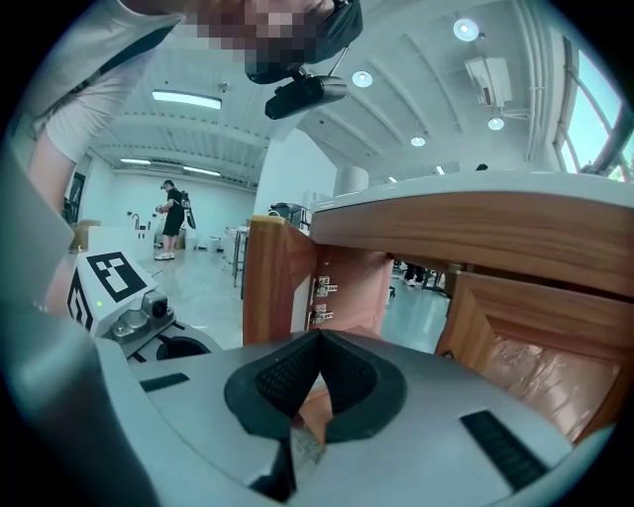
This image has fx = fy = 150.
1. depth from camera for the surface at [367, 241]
23.1 cm
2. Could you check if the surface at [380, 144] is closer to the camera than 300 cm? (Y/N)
N
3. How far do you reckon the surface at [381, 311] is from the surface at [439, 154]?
794.1 cm
